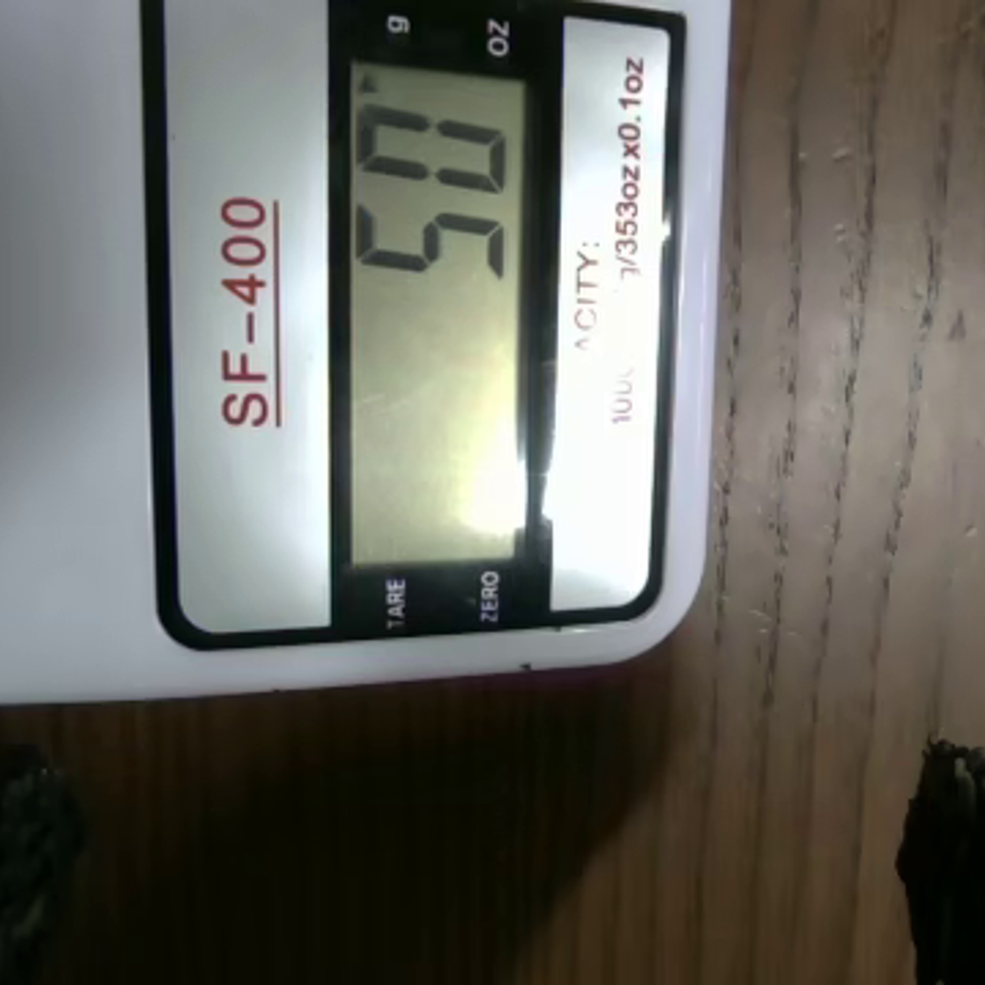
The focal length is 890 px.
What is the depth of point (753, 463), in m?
0.123
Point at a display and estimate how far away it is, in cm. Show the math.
Location: (436, 121)
Opposite edges: (436, 72), (436, 562)
Size in pixels = 562 - 72 = 490 px
True size ≈ 5.1 cm
Distance = focal length · true size / size in pixels = 890 · 5.1 / 490 = 9.3 cm
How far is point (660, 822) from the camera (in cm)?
12.8
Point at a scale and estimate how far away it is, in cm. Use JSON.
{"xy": [236, 414], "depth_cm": 9.0}
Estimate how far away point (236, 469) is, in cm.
9.0
